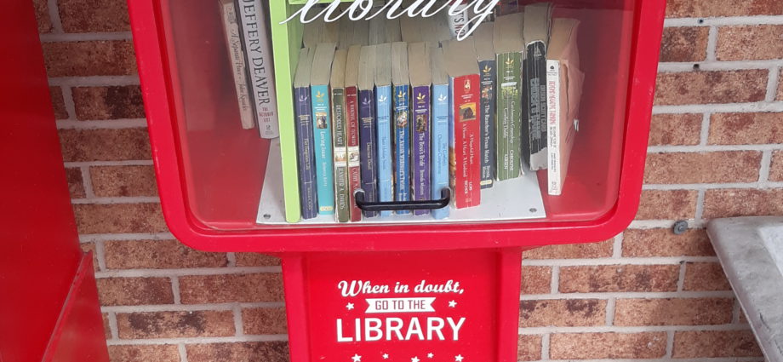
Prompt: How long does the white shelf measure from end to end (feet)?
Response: 1.2

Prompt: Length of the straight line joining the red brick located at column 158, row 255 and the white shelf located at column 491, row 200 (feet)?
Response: 2.4

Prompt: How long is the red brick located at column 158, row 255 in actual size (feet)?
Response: 0.7

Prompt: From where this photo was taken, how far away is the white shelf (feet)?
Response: 5.6

